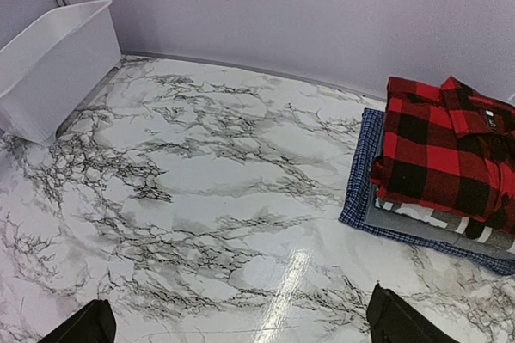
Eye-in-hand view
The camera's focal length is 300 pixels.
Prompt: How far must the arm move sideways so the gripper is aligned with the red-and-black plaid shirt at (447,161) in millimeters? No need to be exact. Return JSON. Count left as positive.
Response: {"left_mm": -230}

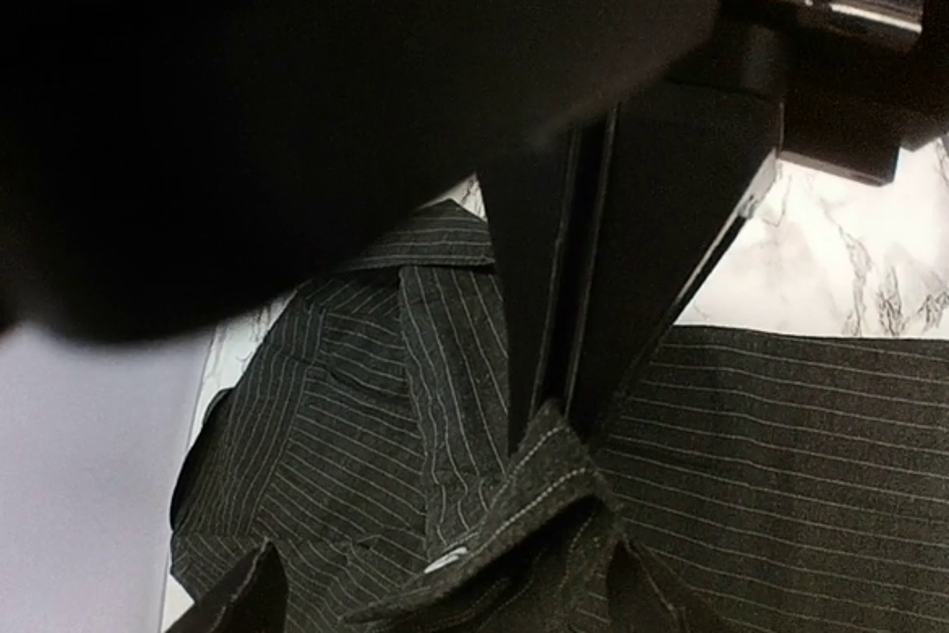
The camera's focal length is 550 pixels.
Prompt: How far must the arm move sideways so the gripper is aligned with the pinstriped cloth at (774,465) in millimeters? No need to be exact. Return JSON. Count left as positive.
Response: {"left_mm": -169}

